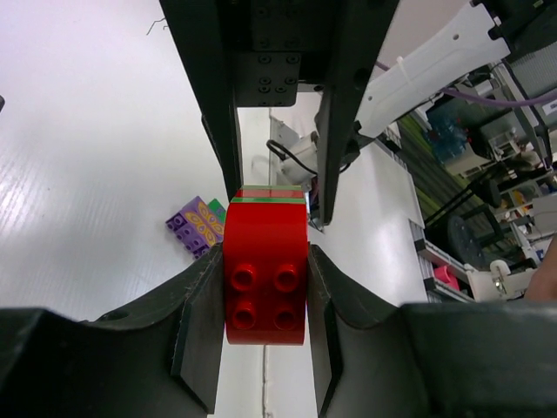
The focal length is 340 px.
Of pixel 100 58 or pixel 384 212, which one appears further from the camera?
pixel 384 212

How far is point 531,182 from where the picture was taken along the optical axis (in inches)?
158.64

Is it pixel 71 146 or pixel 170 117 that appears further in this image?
pixel 170 117

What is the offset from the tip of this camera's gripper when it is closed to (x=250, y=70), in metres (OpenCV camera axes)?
(-0.010, -0.092, 0.030)

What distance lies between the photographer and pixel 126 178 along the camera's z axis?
0.38 metres

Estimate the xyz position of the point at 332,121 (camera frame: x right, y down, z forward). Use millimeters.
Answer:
(25, -43, 165)

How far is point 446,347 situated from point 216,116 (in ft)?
0.48

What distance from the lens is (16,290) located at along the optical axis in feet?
0.88

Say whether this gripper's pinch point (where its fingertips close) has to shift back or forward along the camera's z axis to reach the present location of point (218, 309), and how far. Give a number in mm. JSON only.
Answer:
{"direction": "back", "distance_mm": 30}

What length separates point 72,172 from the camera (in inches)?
13.39

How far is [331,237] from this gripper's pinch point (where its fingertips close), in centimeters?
48.3

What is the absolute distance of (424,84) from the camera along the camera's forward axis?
0.43 meters

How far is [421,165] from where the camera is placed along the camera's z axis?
3894 millimetres

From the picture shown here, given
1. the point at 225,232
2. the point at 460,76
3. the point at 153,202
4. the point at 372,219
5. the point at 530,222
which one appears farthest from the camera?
the point at 530,222

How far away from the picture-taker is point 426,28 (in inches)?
27.07

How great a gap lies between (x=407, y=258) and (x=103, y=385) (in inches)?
33.61

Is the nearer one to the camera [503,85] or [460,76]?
[460,76]

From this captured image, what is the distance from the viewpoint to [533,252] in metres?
2.25

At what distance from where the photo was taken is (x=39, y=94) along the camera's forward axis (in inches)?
13.72

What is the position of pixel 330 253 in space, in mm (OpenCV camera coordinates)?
(85, 78, 597)

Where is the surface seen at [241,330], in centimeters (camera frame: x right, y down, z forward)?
(-1.6, 4.7, 13.4)

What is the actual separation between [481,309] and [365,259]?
66.5 cm

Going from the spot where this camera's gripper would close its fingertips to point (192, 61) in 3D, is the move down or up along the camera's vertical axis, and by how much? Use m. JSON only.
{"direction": "up", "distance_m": 0.081}

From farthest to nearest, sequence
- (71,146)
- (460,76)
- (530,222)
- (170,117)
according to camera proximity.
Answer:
(530,222) > (170,117) > (460,76) > (71,146)

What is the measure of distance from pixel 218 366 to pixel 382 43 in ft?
0.47

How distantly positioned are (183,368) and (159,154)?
0.39m

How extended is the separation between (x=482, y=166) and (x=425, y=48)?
4.57 meters
